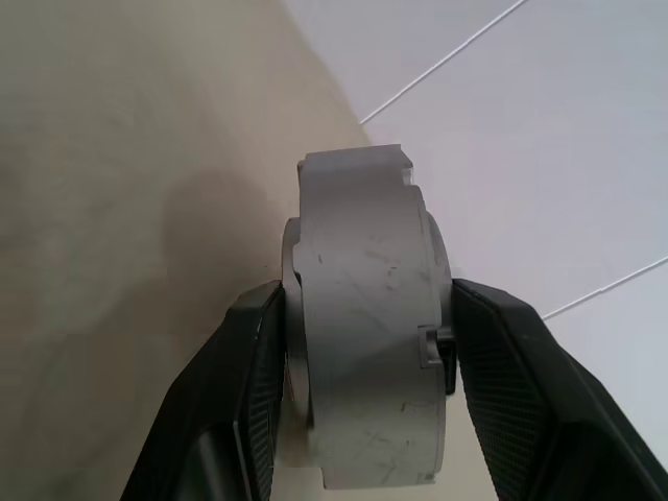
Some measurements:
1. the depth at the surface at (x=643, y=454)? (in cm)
6.0 centimeters
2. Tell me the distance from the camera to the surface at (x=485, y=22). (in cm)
45.1 centimeters
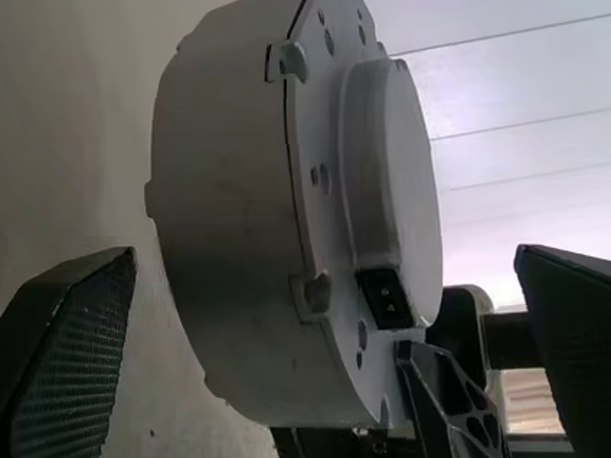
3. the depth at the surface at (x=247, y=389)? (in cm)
9.9 centimeters
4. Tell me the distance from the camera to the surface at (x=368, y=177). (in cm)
9.8 centimeters
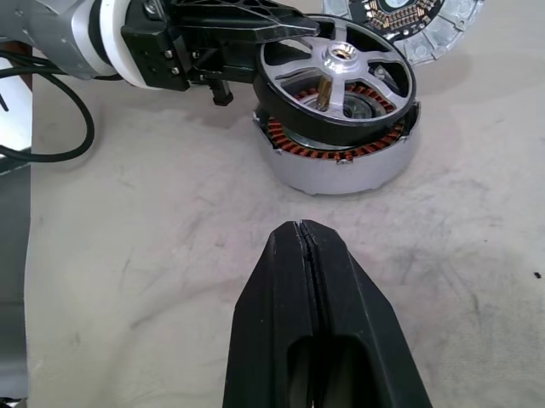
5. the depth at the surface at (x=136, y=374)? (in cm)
13.6 centimeters
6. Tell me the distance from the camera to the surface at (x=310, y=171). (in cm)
17.2 centimeters
